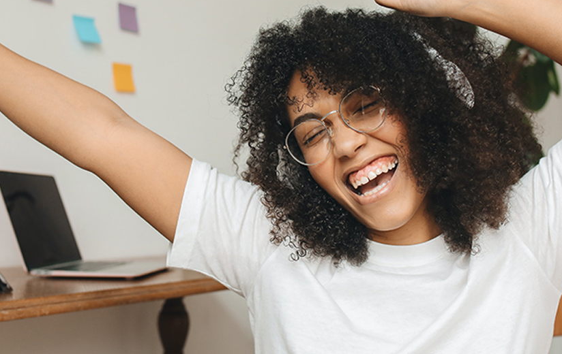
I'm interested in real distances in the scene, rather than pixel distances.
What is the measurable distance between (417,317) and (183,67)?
1.56 meters

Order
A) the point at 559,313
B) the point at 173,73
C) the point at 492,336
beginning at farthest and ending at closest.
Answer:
1. the point at 173,73
2. the point at 559,313
3. the point at 492,336

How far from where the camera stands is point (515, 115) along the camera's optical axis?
3.59 ft

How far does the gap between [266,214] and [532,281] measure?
1.36 ft

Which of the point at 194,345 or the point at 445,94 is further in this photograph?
the point at 194,345

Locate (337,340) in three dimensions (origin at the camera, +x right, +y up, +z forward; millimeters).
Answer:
(83, -242, 962)

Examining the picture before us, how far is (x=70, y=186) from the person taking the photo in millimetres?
1939

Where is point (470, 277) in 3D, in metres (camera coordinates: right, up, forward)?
(0.28, -0.15, 0.96)

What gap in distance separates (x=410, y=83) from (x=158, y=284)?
2.50ft

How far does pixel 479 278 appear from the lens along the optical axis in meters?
0.96

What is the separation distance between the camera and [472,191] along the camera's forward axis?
1017mm

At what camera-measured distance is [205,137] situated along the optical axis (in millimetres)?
2382

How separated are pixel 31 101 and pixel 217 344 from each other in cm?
168

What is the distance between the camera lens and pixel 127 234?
2.11m

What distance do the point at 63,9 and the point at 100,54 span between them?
171 mm

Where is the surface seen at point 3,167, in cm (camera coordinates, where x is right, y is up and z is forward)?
(-75, 3, 176)

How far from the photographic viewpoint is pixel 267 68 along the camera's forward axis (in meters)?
1.10

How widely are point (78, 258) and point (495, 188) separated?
1.25 metres

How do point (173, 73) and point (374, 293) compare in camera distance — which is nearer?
point (374, 293)

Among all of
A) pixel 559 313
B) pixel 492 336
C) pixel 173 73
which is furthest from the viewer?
pixel 173 73

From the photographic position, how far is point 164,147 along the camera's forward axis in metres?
0.99

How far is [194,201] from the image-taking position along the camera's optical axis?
986 mm

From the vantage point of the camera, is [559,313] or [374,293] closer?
[374,293]
